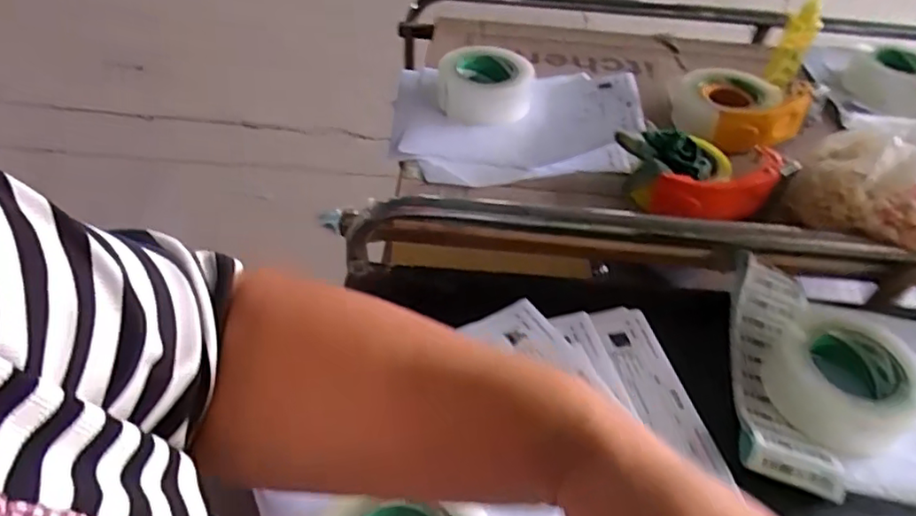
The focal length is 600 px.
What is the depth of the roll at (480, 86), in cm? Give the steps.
Opposite edges: (436, 81), (534, 81)
Physical size ≈ 13.1 cm
Apparent size = 534 − 436 = 98 px
Depth = focal length × physical size ÷ apparent size = 600 × 13.1 ÷ 98 = 80.2 cm
